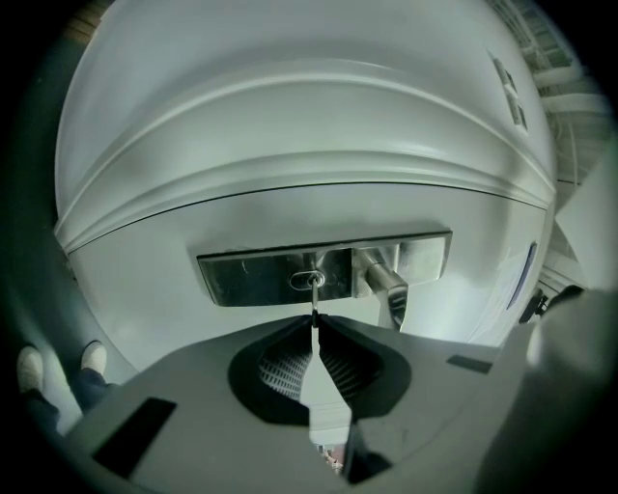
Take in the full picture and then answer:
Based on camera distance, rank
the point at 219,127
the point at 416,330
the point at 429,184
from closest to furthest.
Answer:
the point at 219,127 → the point at 429,184 → the point at 416,330

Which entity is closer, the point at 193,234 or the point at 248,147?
the point at 248,147

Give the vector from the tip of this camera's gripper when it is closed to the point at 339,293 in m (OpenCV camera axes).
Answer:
(0.025, 0.002, 0.050)

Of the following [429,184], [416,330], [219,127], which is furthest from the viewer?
[416,330]

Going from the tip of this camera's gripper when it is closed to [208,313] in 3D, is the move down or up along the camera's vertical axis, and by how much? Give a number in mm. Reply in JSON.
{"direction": "down", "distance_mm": 45}

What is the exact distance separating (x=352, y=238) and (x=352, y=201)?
4.0 cm

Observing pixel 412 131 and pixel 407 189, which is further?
pixel 407 189

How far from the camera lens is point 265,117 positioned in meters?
0.10

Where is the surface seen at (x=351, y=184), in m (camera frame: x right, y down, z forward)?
(0.041, -0.060, 0.135)

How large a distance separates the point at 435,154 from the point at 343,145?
0.355 ft

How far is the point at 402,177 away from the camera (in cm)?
13.2

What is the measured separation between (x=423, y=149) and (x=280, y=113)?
5.72 inches

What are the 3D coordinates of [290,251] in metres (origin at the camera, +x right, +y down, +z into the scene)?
(-0.020, 0.006, 0.145)

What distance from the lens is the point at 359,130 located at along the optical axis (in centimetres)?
10.7

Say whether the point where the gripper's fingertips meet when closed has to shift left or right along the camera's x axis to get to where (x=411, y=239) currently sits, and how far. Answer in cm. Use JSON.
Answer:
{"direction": "right", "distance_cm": 10.7}

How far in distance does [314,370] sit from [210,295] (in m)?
0.24

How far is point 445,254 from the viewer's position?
157 mm

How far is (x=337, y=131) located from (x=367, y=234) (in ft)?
0.35

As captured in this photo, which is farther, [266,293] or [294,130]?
[266,293]

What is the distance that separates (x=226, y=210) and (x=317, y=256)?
10.5 centimetres

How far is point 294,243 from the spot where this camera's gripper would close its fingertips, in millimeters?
72

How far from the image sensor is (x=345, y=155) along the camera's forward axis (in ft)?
0.40

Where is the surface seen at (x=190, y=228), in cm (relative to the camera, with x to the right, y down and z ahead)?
(-13.7, -2.0, 13.9)

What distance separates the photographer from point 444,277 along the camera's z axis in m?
0.18

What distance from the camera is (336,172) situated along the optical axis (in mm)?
129

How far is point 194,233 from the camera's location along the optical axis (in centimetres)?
14.1

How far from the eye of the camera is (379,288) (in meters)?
0.13
